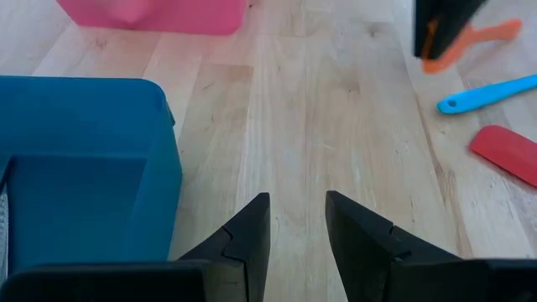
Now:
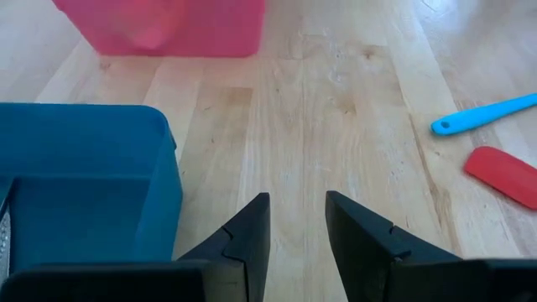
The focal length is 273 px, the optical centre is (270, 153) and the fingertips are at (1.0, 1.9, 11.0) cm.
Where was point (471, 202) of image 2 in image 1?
[477, 181]
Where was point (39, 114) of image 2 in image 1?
[34, 88]
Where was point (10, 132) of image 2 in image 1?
[4, 106]
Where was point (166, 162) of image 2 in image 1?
[164, 139]
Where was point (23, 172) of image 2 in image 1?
[20, 150]
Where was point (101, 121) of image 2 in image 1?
[97, 95]
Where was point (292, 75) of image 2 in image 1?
[294, 52]
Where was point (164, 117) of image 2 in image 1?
[162, 91]
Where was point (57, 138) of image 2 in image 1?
[53, 114]
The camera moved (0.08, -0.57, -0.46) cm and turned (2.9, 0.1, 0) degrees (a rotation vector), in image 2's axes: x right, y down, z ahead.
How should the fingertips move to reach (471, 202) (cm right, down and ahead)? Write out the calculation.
In image 1: (477, 181)
Lens distortion: small
Without the rotation = (477, 181) rotated by (-2.9, -0.1, 0) degrees = (478, 195)
Shift in x = 478 − 471 = 7 px, too small to triangulate
Depth ≈ 19.5 cm
Right of the camera ≈ 14.6 cm
Down from the camera ≈ 3.5 cm
Offset = (right, down, depth) − fingertips = (14.6, 3.5, 19.5) − (1.0, 1.9, 11.0) = (13.6, 1.6, 8.5) cm
Is that point where the fingertips would close? no
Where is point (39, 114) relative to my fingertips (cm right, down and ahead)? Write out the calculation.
In image 1: (34, 88)
Lens distortion: small
Without the rotation = (34, 88) rotated by (-2.9, -0.1, 0) degrees = (36, 102)
Shift in y = 102 − 114 = -12 px
Pixels from centre = 102 − 153 = -51 px
Depth = (focal length × move down − pixels from centre × move ahead) ÷ shift = (273 × (-0.57) − (-51) × (-0.46)) ÷ (-12) = (-155.61 − 23.46) ÷ (-12) = -179.07 ÷ (-12) = 14.9 cm
Right of the camera ≈ -12.8 cm
Down from the camera ≈ -2.2 cm
Offset = (right, down, depth) − fingertips = (-12.8, -2.2, 14.9) − (1.0, 1.9, 11.0) = (-13.8, -4.1, 3.9) cm
Is that point where the fingertips would close? no
